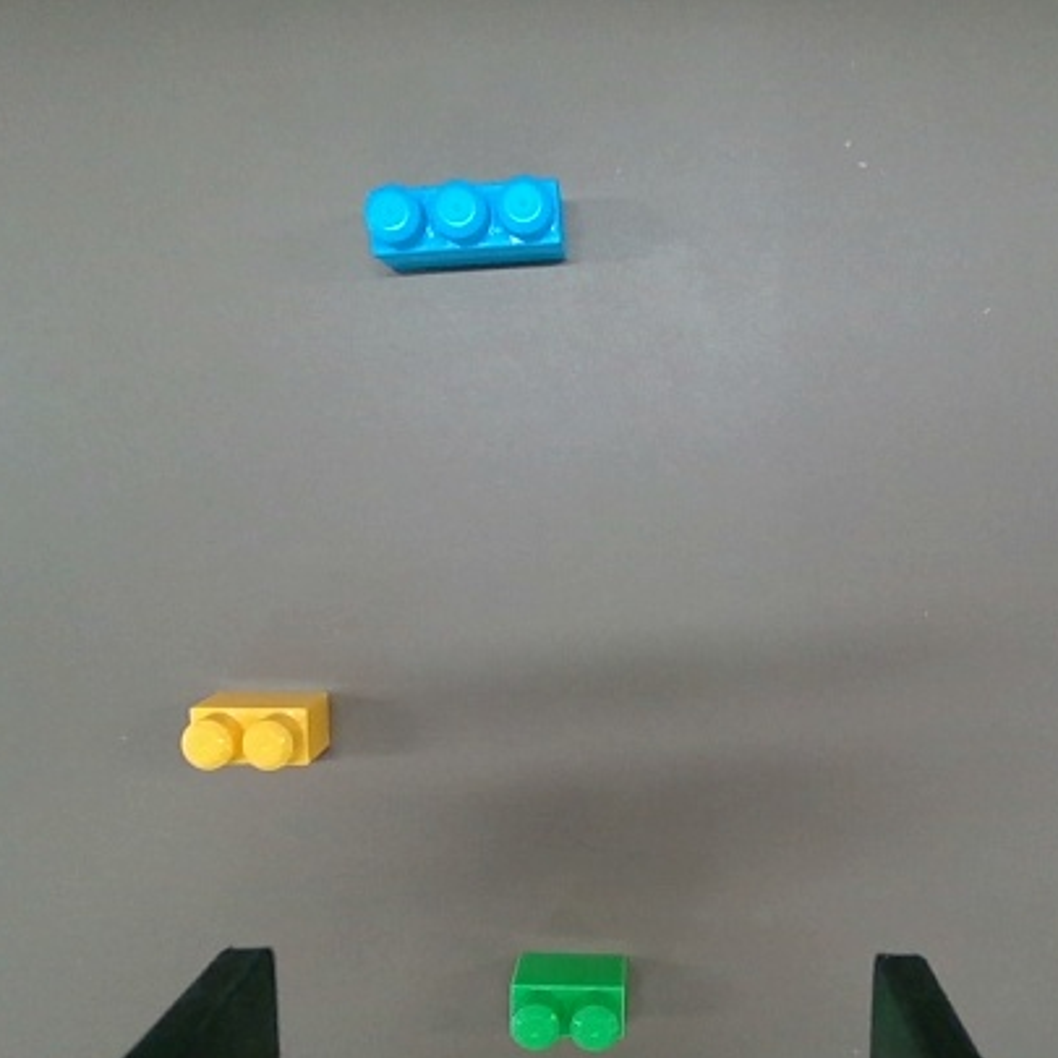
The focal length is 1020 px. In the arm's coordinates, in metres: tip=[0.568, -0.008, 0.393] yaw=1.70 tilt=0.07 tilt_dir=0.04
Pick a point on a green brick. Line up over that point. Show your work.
Green brick: pixel (568, 993)
Going straight down, the gripper lands at: (629, 591)
Gap right in the picture ≈ -0.038 m
Gap up in the picture ≈ -0.216 m
Picture right, in the arm's axes = (cos(yaw), sin(yaw)) = (cos(1.70), sin(1.70)) = (-0.129, 0.992)
Picture up, in the arm's axes = (-sin(yaw), cos(yaw)) = (-0.992, -0.129)
Move = gap right × picture right + gap up × picture up = -0.038 × (-0.129, 0.992) + (-0.216) × (-0.992, -0.129) = (0.219, -0.010) m
Goal = tip + move = (0.568, -0.008) + (0.219, -0.010) = (0.787, -0.018) m
Length of the move = √(0.219² + (-0.010)²) = 0.219 m
Lined up before moving (within 0.02 m)? 0.219 ≥ 0.02, so no
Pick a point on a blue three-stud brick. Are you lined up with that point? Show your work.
Blue three-stud brick: pixel (458, 223)
Going straight down, the gripper lands at: (629, 591)
Gap right in the picture ≈ -0.077 m
Gap up in the picture ≈ 0.189 m
Picture right, in the arm's axes = (cos(yaw), sin(yaw)) = (cos(1.70), sin(1.70)) = (-0.129, 0.992)
Picture up, in the arm's axes = (-sin(yaw), cos(yaw)) = (-0.992, -0.129)
Move = gap right × picture right + gap up × picture up = -0.077 × (-0.129, 0.992) + 0.189 × (-0.992, -0.129) = (-0.178, -0.101) m
Goal = tip + move = (0.568, -0.008) + (-0.178, -0.101) = (0.390, -0.109) m
Length of the move = √((-0.178)² + (-0.101)²) = 0.205 m
Lined up (within 0.02 m)? 0.205 ≥ 0.02, so no
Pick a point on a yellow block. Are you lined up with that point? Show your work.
Yellow block: pixel (236, 727)
Going straight down, the gripper lands at: (629, 591)
Gap right in the picture ≈ -0.207 m
Gap up in the picture ≈ -0.061 m
Picture right, in the arm's axes = (cos(yaw), sin(yaw)) = (cos(1.70), sin(1.70)) = (-0.129, 0.992)
Picture up, in the arm's axes = (-sin(yaw), cos(yaw)) = (-0.992, -0.129)
Move = gap right × picture right + gap up × picture up = -0.207 × (-0.129, 0.992) + (-0.061) × (-0.992, -0.129) = (0.087, -0.197) m
Goal = tip + move = (0.568, -0.008) + (0.087, -0.197) = (0.655, -0.205) m
Length of the move = √(0.087² + (-0.197)²) = 0.215 m
Lined up (within 0.02 m)? 0.215 ≥ 0.02, so no
